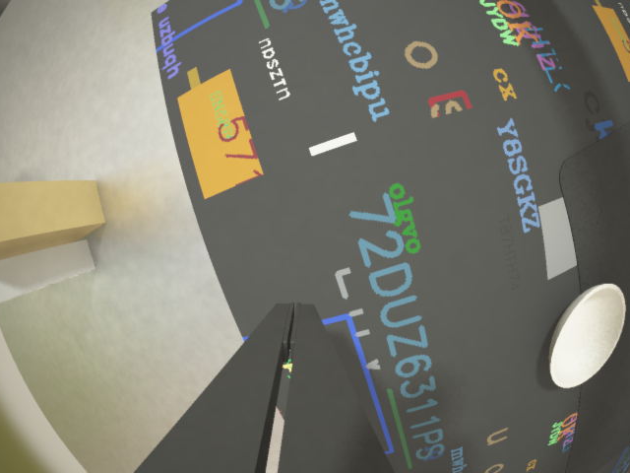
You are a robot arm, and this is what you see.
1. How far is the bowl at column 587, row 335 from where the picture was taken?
135 mm
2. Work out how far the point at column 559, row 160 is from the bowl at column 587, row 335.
137 mm
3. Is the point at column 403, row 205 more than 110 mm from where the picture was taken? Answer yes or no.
yes
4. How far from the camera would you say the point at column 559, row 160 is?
129 mm
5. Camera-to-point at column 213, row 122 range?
159 mm
